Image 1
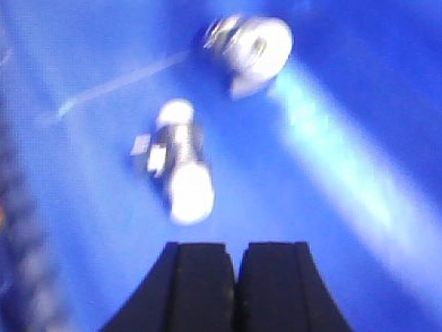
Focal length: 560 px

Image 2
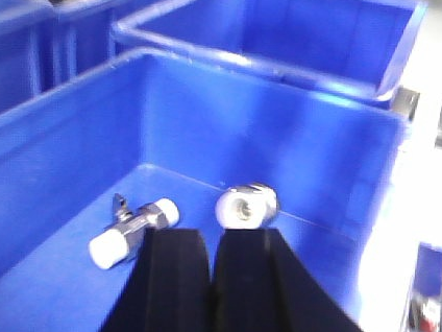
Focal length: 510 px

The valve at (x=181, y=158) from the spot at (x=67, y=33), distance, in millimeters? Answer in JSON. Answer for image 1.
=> {"result_mm": 155}
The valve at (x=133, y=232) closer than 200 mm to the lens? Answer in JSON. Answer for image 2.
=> {"result": false}
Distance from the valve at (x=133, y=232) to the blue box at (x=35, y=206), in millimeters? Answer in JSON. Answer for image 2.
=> {"result_mm": 99}
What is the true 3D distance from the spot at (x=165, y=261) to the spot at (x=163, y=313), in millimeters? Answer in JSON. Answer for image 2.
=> {"result_mm": 15}
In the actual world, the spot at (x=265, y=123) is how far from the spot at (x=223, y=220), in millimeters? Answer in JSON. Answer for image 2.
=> {"result_mm": 119}
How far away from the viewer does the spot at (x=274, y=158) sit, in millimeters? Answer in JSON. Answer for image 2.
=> {"result_mm": 597}
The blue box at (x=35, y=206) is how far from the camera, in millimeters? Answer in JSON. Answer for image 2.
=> {"result_mm": 496}
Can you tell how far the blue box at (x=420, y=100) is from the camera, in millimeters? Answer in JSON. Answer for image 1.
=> {"result_mm": 460}
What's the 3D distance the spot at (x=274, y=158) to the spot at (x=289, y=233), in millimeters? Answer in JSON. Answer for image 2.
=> {"result_mm": 86}
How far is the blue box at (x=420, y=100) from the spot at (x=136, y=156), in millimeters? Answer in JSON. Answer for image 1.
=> {"result_mm": 242}
